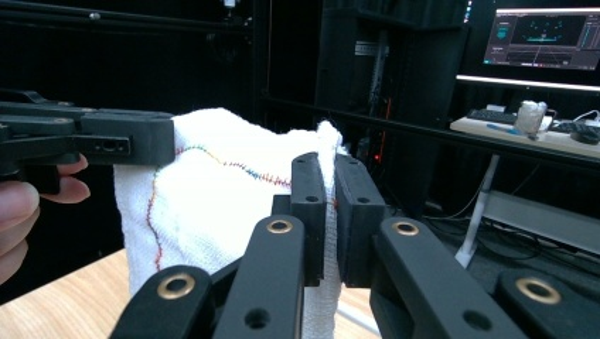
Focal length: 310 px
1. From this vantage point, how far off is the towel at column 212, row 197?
0.145 metres
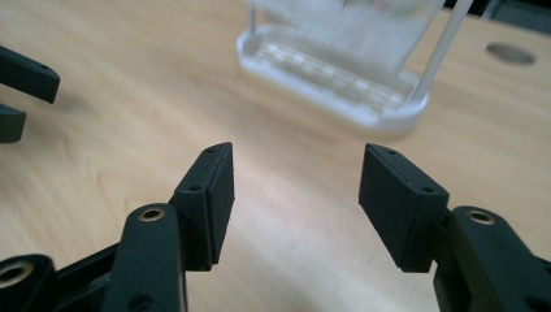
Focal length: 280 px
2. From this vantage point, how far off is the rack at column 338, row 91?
0.226 metres
